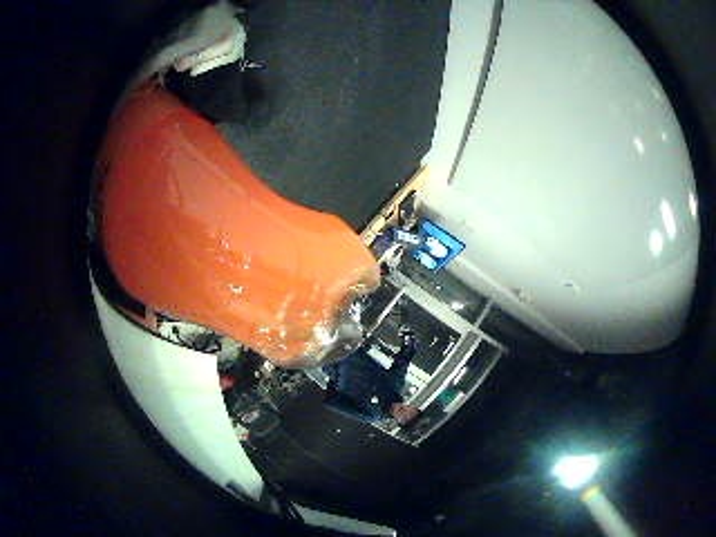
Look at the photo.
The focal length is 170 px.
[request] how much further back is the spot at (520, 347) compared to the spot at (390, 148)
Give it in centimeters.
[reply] 114
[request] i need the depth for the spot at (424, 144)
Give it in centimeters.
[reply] 73
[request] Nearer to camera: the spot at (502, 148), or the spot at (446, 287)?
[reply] spot at (502, 148)
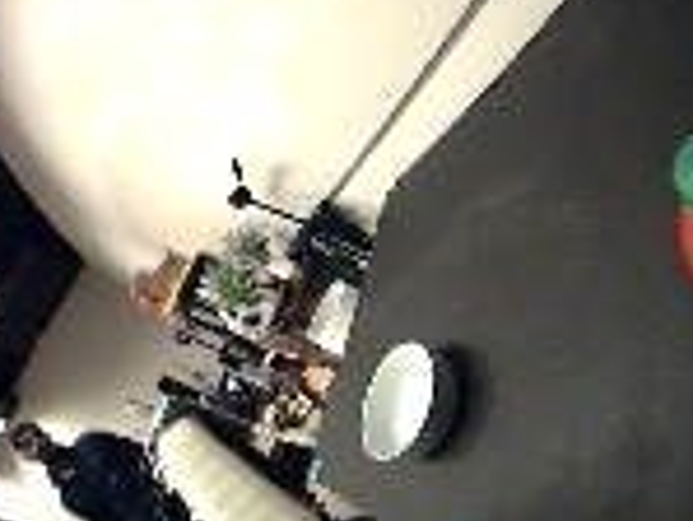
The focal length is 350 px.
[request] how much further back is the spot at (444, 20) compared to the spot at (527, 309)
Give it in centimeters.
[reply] 21
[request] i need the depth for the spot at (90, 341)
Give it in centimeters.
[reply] 491
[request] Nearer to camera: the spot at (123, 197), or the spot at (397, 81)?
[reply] spot at (397, 81)
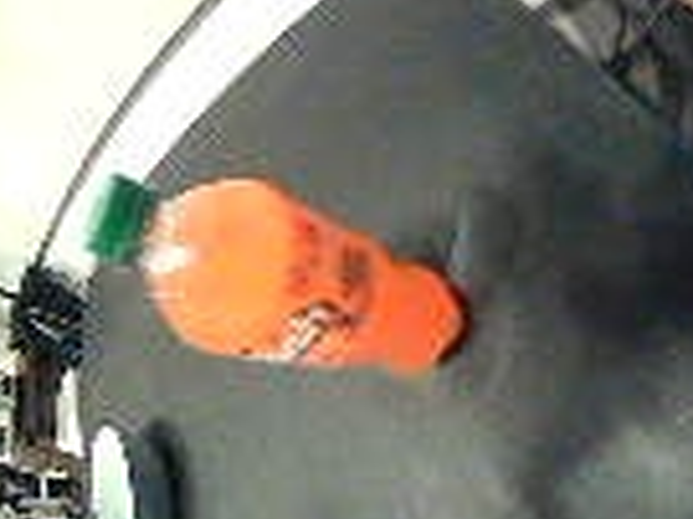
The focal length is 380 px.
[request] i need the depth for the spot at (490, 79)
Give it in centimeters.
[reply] 31
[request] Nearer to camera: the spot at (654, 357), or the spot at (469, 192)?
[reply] spot at (654, 357)
